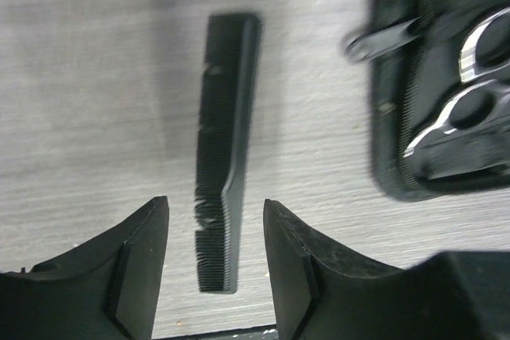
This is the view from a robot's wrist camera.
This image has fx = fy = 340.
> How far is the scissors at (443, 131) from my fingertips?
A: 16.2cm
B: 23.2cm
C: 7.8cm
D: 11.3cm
D
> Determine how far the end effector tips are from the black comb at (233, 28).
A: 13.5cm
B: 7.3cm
B
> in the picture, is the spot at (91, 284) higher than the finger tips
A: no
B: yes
A
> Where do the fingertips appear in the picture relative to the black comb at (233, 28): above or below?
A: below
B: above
A
